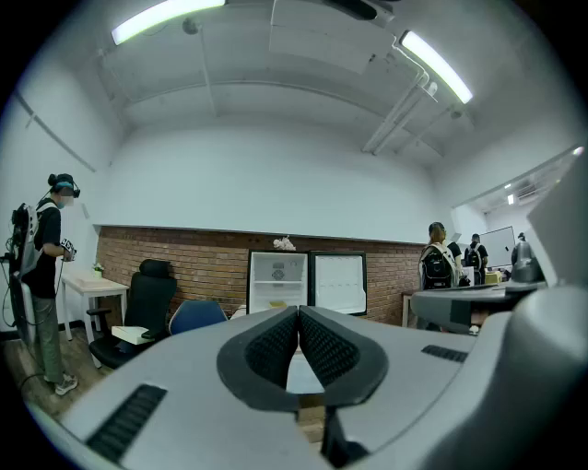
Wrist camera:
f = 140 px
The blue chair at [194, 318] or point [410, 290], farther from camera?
point [410, 290]
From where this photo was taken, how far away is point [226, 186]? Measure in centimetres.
132.8 cm
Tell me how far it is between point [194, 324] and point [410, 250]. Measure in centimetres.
277.0 cm
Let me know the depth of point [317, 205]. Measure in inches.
57.5 in
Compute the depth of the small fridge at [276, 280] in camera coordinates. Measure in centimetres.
112.0 cm
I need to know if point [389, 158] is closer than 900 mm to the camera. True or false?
false
